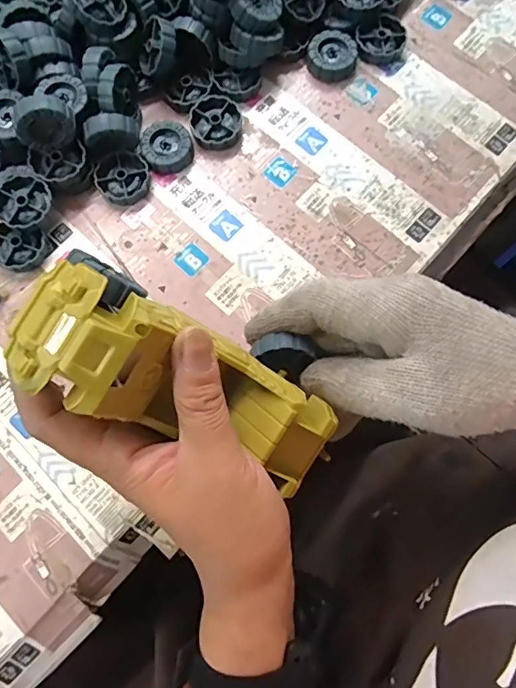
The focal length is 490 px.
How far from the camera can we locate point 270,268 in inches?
13.86

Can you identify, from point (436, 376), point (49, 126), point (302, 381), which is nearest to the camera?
point (436, 376)

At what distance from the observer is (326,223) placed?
358mm

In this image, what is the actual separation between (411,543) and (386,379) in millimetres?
163

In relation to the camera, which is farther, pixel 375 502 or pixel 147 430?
pixel 375 502

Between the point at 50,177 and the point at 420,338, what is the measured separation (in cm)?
27.2

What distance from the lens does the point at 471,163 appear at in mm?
366

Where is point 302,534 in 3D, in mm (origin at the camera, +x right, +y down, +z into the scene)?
(37, 161, 429)

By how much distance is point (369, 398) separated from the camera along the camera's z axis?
249mm

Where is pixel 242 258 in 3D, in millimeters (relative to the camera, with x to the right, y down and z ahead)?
(-11, -62, 353)

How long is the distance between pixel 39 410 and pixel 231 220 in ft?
0.660

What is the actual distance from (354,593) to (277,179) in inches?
11.83

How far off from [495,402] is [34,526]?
11.16 inches

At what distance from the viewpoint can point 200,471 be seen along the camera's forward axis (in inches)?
8.54

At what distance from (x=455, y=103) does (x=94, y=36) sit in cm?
27.8

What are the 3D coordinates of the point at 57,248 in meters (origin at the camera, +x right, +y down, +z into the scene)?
(-0.146, -0.070, 0.353)

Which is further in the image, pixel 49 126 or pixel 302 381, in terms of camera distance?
pixel 49 126

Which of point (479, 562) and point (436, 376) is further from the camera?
point (479, 562)

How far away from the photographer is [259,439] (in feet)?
0.799

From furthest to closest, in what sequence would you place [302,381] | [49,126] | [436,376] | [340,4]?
[340,4]
[49,126]
[302,381]
[436,376]

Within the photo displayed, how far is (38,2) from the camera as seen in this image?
0.365 meters

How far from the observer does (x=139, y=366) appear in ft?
0.676

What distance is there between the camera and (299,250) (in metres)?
0.355
